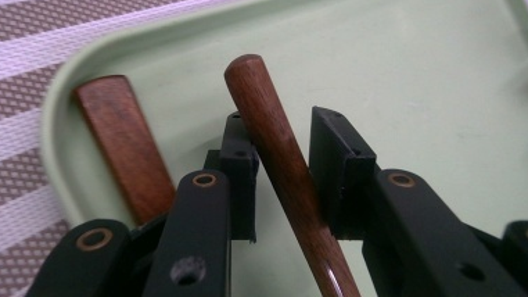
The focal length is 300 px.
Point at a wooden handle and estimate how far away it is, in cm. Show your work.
Position in the image: (252, 92)
Opposite edges: (273, 186), (308, 172)
Size in the image = √((308 − 273)² + (186 − 172)²) = 38 px
Physical size ≈ 1.0 cm
Depth = focal length × physical size / size in the image = 300 × 1.0 / 38 = 7.9 cm
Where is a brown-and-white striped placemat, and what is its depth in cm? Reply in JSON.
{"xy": [39, 9], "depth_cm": 9.9}
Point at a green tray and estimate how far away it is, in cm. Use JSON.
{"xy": [402, 45], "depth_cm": 18.7}
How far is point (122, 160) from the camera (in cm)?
8.7
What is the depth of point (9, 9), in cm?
9.5
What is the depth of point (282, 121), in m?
0.08
